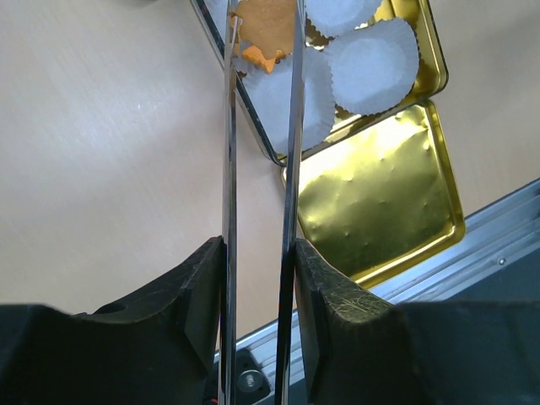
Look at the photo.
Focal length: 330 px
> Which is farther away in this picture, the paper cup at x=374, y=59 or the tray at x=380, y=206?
The tray
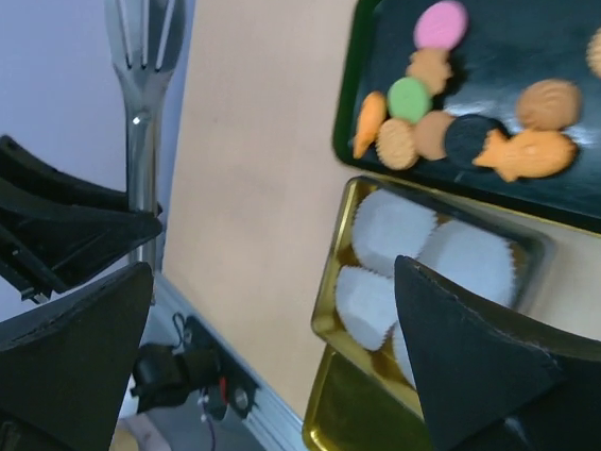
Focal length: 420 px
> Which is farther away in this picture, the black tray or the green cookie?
The green cookie
